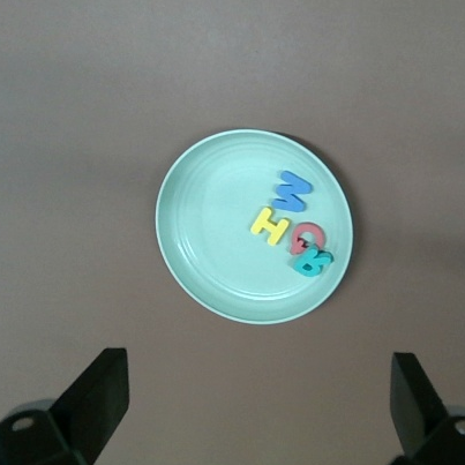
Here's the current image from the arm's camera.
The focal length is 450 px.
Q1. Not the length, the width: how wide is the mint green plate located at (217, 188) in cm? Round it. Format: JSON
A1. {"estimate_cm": 20}

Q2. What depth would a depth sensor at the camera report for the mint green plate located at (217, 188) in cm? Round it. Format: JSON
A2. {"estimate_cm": 46}

